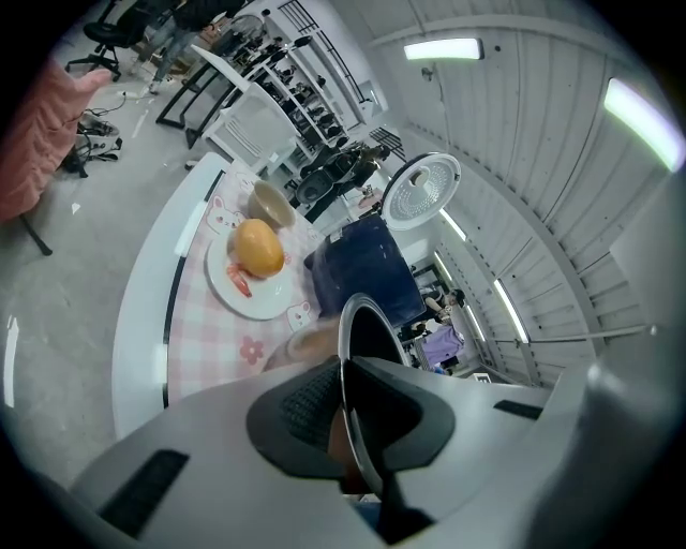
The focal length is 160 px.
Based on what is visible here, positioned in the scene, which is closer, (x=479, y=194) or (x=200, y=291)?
(x=200, y=291)

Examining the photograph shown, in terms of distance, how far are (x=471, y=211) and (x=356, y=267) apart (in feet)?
12.24

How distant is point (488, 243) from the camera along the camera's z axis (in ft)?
8.51

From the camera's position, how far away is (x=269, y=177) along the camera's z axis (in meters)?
2.10

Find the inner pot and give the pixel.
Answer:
[375, 334]

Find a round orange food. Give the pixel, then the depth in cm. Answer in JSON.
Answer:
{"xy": [258, 248], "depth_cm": 20.6}

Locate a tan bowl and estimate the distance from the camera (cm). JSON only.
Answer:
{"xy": [270, 203], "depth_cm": 33.7}

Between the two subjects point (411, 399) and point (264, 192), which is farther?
point (264, 192)

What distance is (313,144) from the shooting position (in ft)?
8.46

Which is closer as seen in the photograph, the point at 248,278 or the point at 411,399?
the point at 411,399

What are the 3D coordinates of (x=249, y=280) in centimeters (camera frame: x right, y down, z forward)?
(-13.7, 0.4, 22.1)

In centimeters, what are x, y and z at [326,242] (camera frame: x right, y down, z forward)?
(-3.5, -7.9, 35.7)

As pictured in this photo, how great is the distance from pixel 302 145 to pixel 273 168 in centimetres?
121.0

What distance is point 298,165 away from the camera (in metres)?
2.85

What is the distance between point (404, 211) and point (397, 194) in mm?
95

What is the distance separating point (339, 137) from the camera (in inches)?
95.17

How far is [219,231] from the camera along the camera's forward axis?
20.9 cm

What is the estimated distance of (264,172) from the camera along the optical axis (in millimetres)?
1867

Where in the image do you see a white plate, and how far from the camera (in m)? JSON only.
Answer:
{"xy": [256, 296], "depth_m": 0.224}

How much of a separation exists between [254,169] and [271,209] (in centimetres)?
106.2

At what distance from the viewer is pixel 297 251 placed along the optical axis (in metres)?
0.40

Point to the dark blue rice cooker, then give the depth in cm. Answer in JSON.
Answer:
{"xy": [359, 269], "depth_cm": 30.3}
